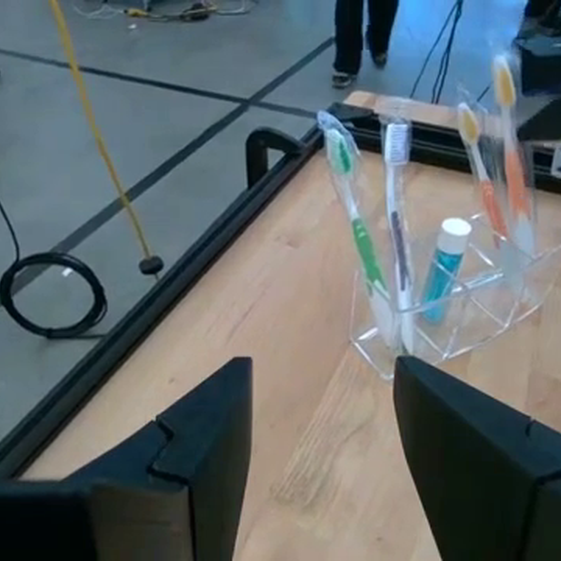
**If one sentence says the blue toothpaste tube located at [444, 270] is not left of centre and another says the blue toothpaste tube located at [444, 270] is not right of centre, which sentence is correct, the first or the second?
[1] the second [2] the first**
2

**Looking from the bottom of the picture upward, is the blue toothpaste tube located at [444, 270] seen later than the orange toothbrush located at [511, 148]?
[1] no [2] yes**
1

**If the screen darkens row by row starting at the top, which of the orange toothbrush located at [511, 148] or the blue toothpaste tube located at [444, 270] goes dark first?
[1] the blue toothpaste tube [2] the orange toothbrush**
2

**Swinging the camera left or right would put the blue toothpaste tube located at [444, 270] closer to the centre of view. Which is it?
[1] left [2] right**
2

